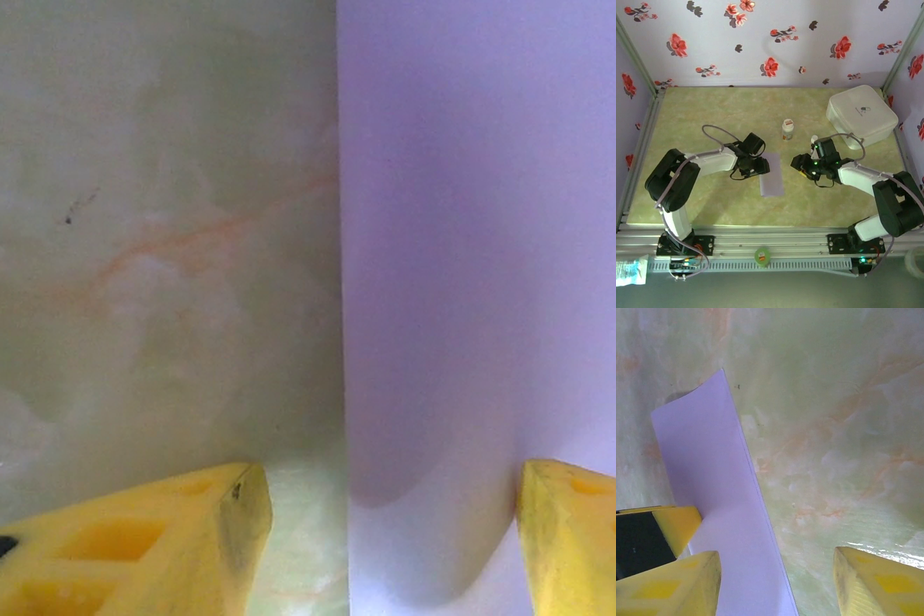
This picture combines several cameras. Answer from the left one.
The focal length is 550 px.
To point right at the paper at (549, 225), the image-frame shift for the gripper is up.
The left/right displacement of the paper at (549, 225) relative to the tool tip is 1.1 inches to the right.
The along-axis distance from the fingertips to the paper at (549, 225) works out to 0.8 inches.
